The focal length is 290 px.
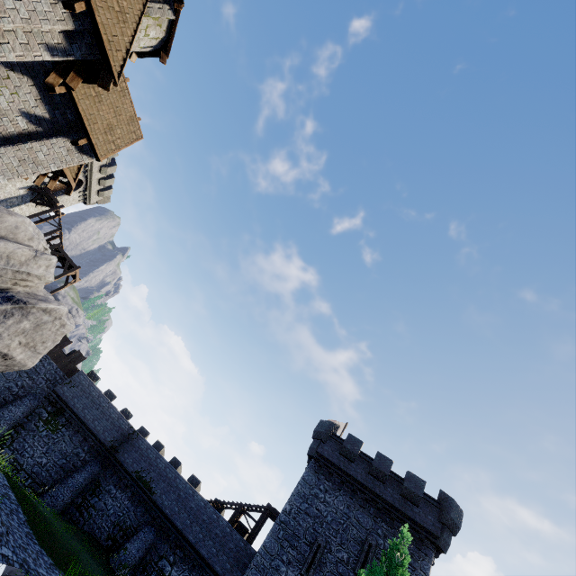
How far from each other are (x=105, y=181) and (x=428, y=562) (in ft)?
160

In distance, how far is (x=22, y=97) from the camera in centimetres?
909

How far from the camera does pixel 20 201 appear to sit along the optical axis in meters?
31.5

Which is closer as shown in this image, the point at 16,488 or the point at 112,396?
the point at 16,488

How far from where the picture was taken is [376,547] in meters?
19.7

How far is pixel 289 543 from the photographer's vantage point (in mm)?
19969

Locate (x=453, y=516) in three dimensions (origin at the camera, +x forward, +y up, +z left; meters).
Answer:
(20.20, -16.00, -11.59)

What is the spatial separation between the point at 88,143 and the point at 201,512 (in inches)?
1080

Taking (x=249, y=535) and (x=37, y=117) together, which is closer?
(x=37, y=117)

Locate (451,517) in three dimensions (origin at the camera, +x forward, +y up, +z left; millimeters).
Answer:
(20094, -16044, -11397)

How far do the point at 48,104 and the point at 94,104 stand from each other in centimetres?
153

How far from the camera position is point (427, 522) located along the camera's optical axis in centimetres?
2030

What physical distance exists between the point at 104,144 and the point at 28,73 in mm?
2681

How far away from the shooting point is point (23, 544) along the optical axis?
39.6ft

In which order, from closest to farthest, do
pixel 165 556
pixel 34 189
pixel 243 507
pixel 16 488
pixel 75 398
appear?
pixel 16 488 < pixel 165 556 < pixel 243 507 < pixel 75 398 < pixel 34 189

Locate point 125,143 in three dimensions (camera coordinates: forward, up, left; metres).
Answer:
(12.56, 6.30, 7.09)

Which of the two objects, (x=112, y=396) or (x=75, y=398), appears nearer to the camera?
(x=75, y=398)

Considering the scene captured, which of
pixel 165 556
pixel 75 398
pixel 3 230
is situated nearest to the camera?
pixel 3 230

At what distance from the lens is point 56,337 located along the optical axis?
7488mm

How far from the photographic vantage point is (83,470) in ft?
85.4

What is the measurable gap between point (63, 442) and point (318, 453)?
2326 cm

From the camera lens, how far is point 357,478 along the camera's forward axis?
22.5 metres

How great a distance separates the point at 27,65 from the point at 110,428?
29.8 meters
